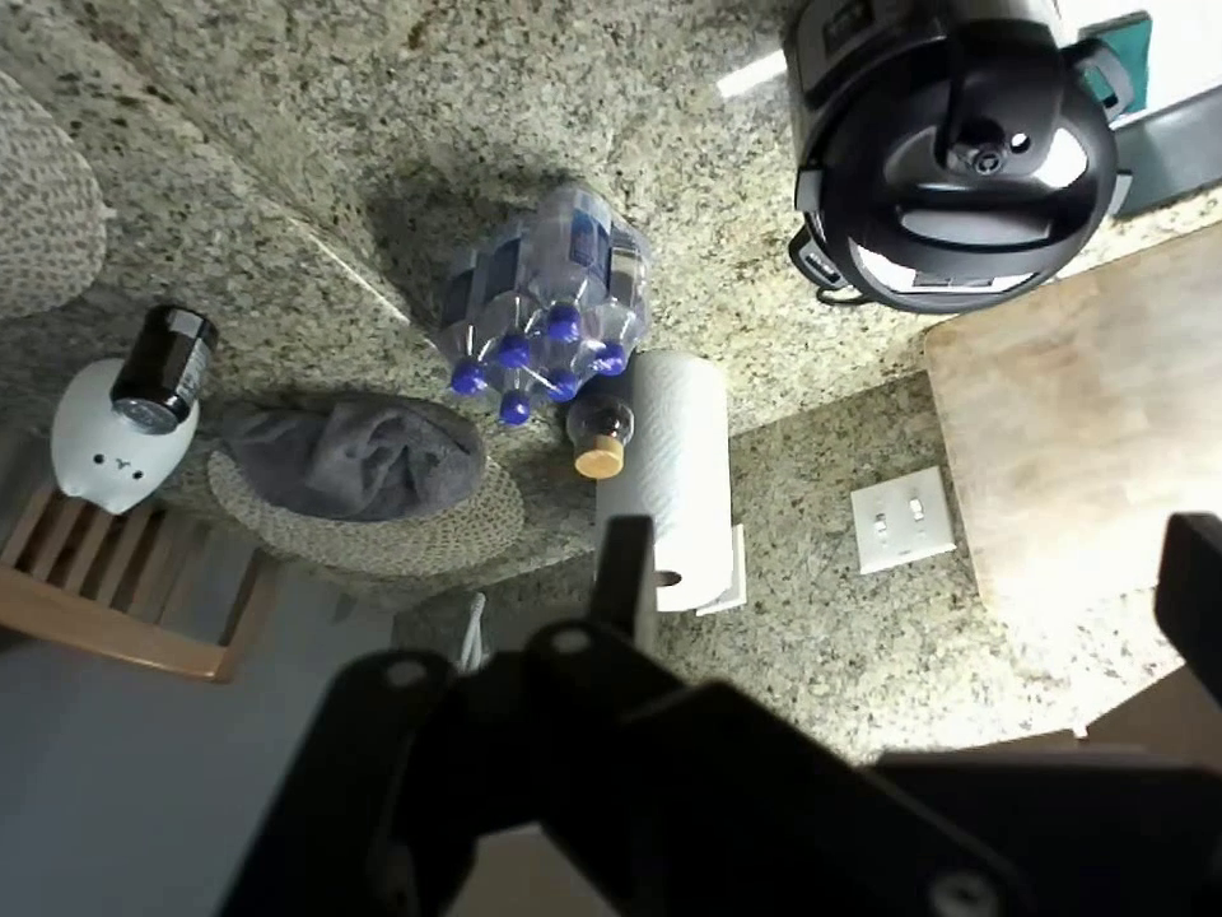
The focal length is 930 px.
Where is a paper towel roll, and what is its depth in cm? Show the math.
Pixel: (674, 485)
Edge pixels: (658, 351), (666, 610)
Span in the image = √((666 - 658)² + (610 - 351)²) = 259 px
Actual span ≈ 32.2 cm
Depth = focal length × actual span / span in the image = 930 × 32.2 / 259 = 115.6 cm
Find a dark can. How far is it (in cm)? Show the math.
Pixel: (153, 392)
Edge pixels: (139, 425), (194, 311)
Span in the image = √((194 - 139)² + (425 - 311)²) = 127 px
Actual span ≈ 12.3 cm
Depth = focal length × actual span / span in the image = 930 × 12.3 / 127 = 90.1 cm
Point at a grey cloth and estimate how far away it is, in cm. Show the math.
Pixel: (373, 460)
Edge pixels: (234, 458), (484, 458)
Span in the image = 484 - 234 = 250 px
Actual span ≈ 28.7 cm
Depth = focal length × actual span / span in the image = 930 × 28.7 / 250 = 106.8 cm
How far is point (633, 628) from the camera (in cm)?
12.6
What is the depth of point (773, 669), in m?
1.11
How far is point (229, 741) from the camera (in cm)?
154.2
